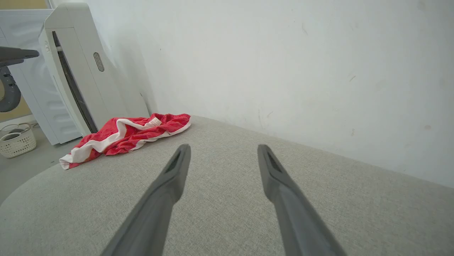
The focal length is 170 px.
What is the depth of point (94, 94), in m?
0.813
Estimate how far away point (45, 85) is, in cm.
111.0
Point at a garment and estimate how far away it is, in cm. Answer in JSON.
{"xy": [135, 133], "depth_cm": 40.6}
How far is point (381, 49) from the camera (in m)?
0.321
